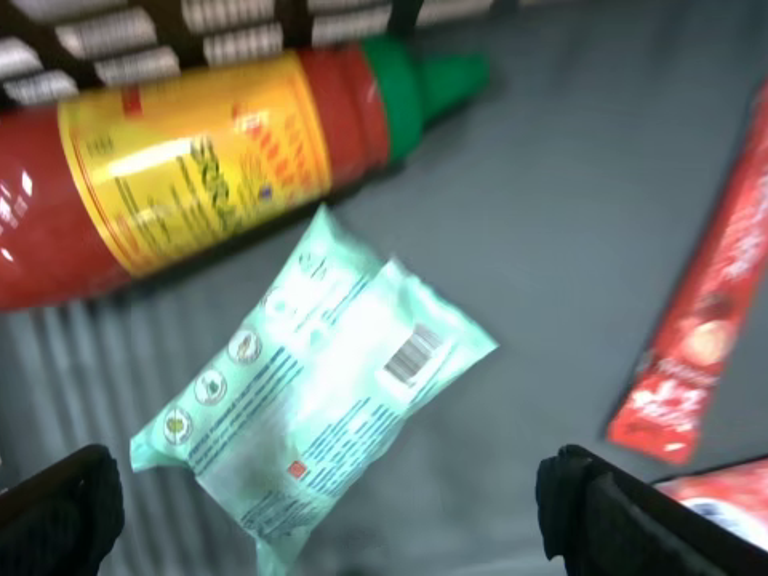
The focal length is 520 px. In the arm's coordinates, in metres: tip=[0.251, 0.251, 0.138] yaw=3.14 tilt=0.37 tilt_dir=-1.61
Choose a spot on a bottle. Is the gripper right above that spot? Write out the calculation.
Bottle: pixel (88, 191)
Spot straight below the gripper: (331, 355)
Offset right in the picture ≈ -0.069 m
Offset up in the picture ≈ 0.056 m
Picture right, in the arm's axes = (cos(yaw), sin(yaw)) = (cos(3.14), sin(3.14)) = (-1.000, 0.002)
Picture up, in the arm's axes = (-sin(yaw), cos(yaw)) = (-0.002, -1.000)
Move = offset right × picture right + offset up × picture up = -0.069 × (-1.000, 0.002) + 0.056 × (-0.002, -1.000) = (0.069, -0.056) m
New position = tip + move = (0.251, 0.251) + (0.069, -0.056) = (0.320, 0.195) m
Distance to move = √(0.069² + (-0.056)²) = 0.089 m
Lined up (within 0.02 m)? 0.089 ≥ 0.02, so no
